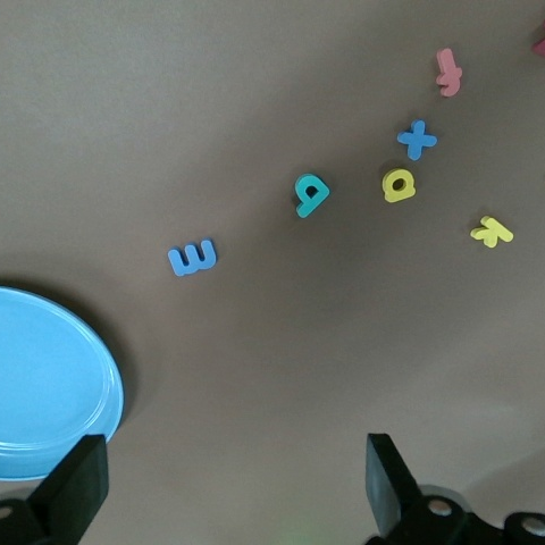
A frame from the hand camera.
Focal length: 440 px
The arm's lateral step to align the jaws with the blue plate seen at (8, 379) is 21.6 cm left.
